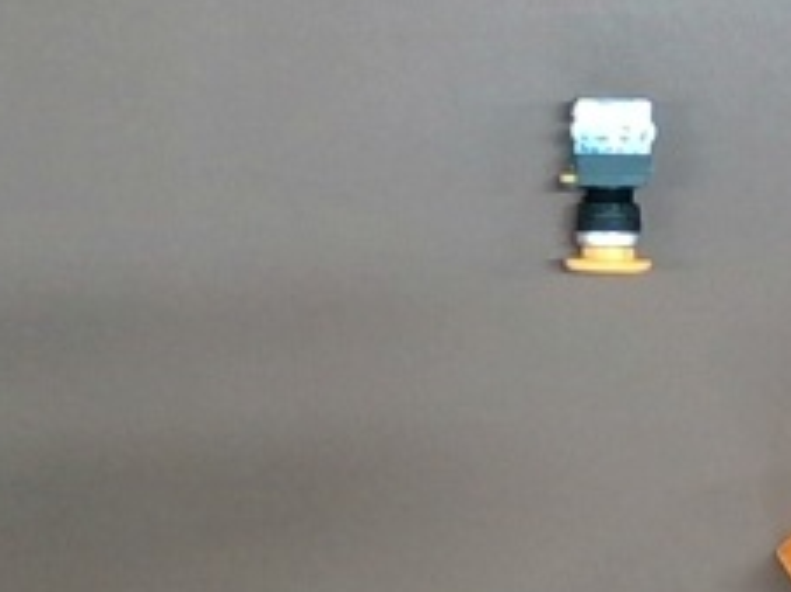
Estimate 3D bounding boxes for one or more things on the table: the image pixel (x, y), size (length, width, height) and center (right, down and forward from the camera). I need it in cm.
small toy figure: [614, 141]; [7.6, 3.7, 2.4]; [9.5, -4.9, 60.0] cm

